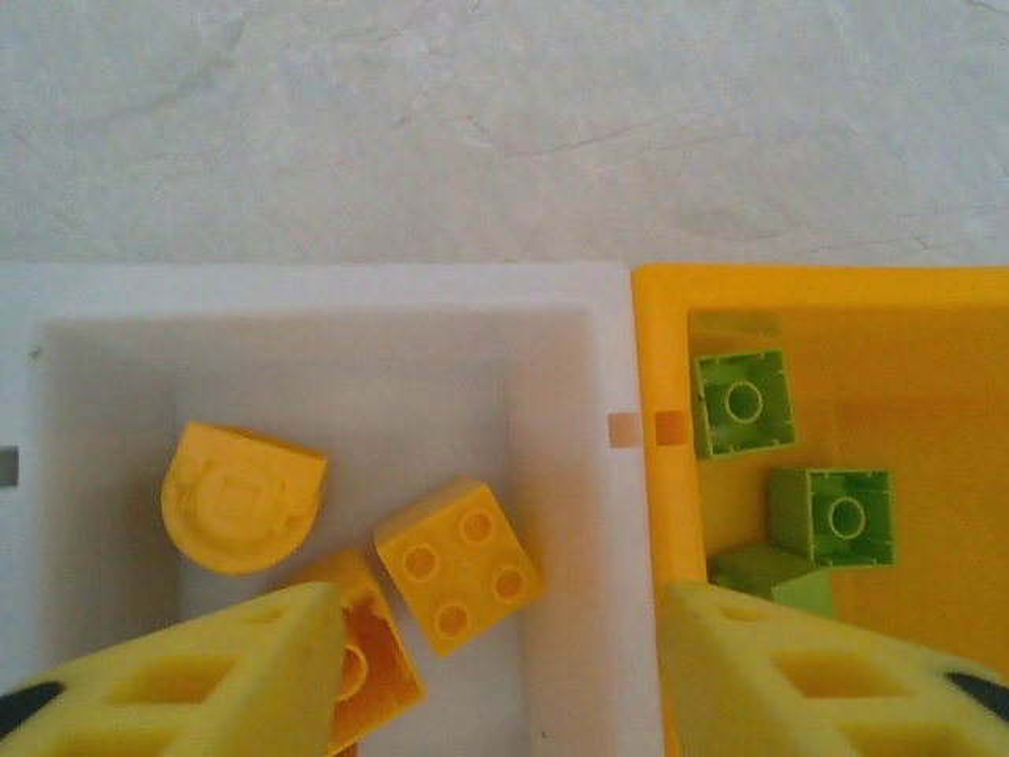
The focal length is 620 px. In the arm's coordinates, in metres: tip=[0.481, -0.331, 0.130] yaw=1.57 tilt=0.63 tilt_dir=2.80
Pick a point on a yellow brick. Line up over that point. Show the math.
Yellow brick: at (453, 555)
Spot straight below the gripper: (441, 556)
Error right in the picture ≈ 0.003 m
Error up in the picture ≈ 0.000 m
Picture right, in the arm's axes = (cos(yaw), sin(yaw)) = (cos(1.57), sin(1.57)) = (0.001, 1.000)
Picture up, in the arm's axes = (-sin(yaw), cos(yaw)) = (-1.000, 0.001)
Move = error right * picture right + error up * picture up = 0.003 * (0.001, 1.000) + 0.000 * (-1.000, 0.001) = (0.000, 0.003) m
Goal = tip + move = (0.481, -0.331) + (0.000, 0.003) = (0.481, -0.328) m
Distance to move = sqrt(0.000^2 + 0.003^2) = 0.003 m
Already lined up (within 0.02 m)? 0.003 < 0.02, so yes
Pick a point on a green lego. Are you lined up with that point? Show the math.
Green lego: at (831, 513)
Spot straight below the gripper: (441, 556)
Error right in the picture ≈ 0.124 m
Error up in the picture ≈ 0.005 m
Picture right, in the arm's axes = (cos(yaw), sin(yaw)) = (cos(1.57), sin(1.57)) = (0.001, 1.000)
Picture up, in the arm's axes = (-sin(yaw), cos(yaw)) = (-1.000, 0.001)
Move = error right * picture right + error up * picture up = 0.124 * (0.001, 1.000) + 0.005 * (-1.000, 0.001) = (-0.005, 0.124) m
Goal = tip + move = (0.481, -0.331) + (-0.005, 0.124) = (0.476, -0.207) m
Distance to move = sqrt((-0.005)^2 + 0.124^2) = 0.124 m
Lined up (within 0.02 m)? 0.124 >= 0.02, so no
